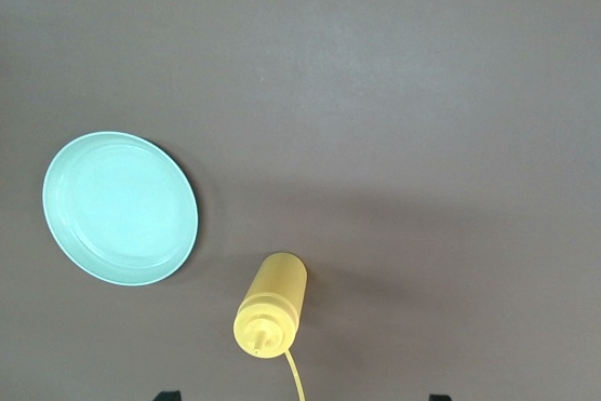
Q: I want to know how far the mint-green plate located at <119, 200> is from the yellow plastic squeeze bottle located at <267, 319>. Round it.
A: 29cm.
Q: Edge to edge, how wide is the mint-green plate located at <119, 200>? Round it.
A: 20cm.
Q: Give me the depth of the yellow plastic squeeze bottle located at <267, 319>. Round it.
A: 40cm.
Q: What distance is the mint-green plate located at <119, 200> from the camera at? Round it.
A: 54cm.
